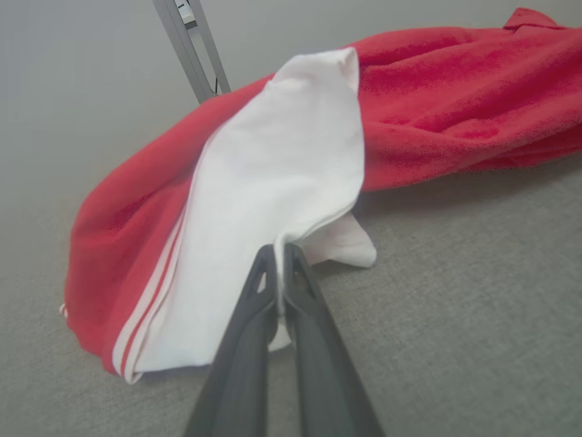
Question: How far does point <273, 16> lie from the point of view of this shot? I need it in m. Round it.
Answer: 0.54 meters

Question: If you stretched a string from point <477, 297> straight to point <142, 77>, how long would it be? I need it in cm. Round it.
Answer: 60 centimeters

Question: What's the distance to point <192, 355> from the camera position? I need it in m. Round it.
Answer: 0.11 meters

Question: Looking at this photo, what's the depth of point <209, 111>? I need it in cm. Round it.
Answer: 13 centimeters

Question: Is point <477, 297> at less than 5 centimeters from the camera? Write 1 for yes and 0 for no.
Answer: 0

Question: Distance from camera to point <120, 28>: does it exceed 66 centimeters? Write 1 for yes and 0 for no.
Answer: 0

